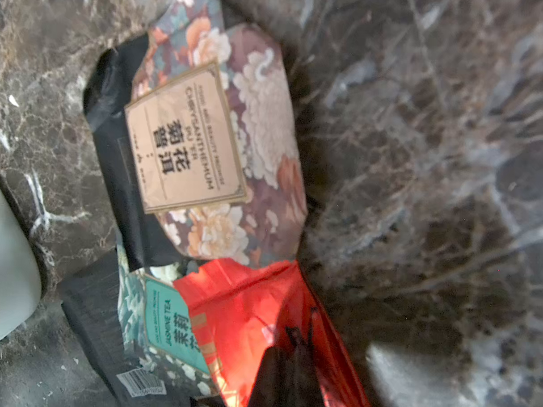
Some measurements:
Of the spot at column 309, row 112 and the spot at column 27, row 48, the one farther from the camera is the spot at column 27, row 48.
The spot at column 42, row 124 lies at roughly 152 millimeters from the camera.
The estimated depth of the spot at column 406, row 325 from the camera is 87 millimeters.
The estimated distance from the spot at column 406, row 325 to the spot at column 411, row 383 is 19 millimeters.
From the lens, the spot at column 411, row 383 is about 92 millimeters away.
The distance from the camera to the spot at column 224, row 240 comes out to 92 millimeters.
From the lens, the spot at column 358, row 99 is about 74 millimeters away.
